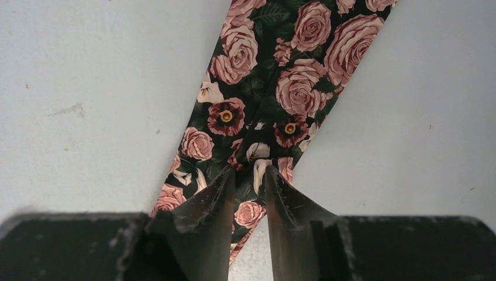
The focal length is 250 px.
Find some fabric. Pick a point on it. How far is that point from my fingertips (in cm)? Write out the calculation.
Where the fingertips would meet: pixel (248, 171), depth ≈ 14.9 cm
Fabric: pixel (293, 44), depth ≈ 12.9 cm
Forward = object depth − fingertip depth = 12.9 − 14.9 = -2.0 cm
Right of the fingertips ≈ 2.3 cm
Down from the fingertips ≈ -6.8 cm
Total distance = √(forward² + right² + down²) = √((-2.0)² + 2.3² + (-6.8)²) = 7.5 cm
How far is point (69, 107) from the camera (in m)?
0.15
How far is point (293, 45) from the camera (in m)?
0.13
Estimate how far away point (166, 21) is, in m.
0.13
